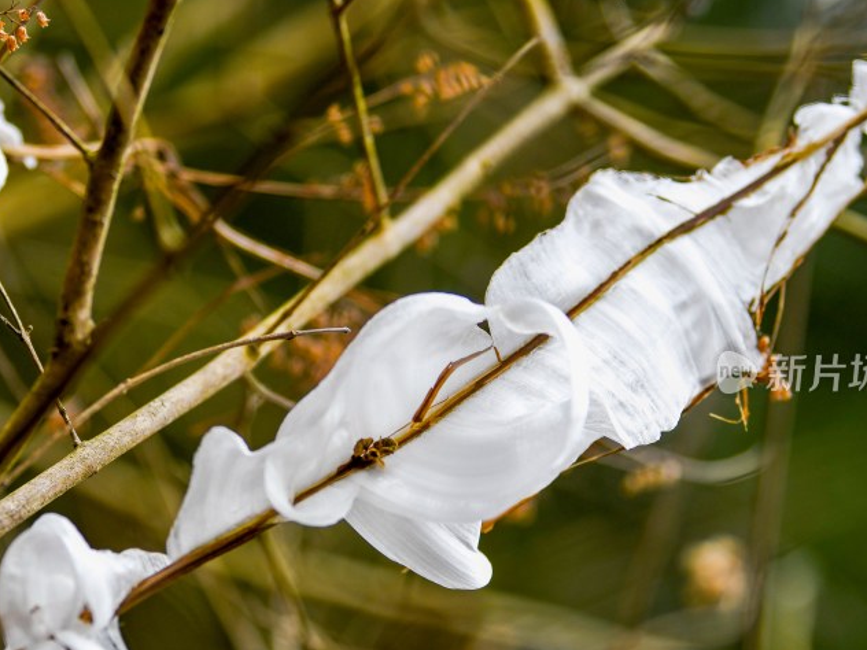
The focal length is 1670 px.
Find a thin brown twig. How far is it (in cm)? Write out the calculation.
Location: (157, 372)
Endpoints: (3, 482), (349, 328)
Apparent size = √((349 - 3)² + (482 - 328)²) = 379 px
Real size ≈ 6.5 cm
Distance = focal length × real size / apparent size = 1670 × 6.5 / 379 = 28.6 cm
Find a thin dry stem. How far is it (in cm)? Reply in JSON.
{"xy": [21, 331], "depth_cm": 28.2}
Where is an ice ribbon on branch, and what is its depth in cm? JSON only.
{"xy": [559, 388], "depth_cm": 28.0}
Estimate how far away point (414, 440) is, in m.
0.277
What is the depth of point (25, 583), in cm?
27.2
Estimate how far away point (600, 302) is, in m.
0.292
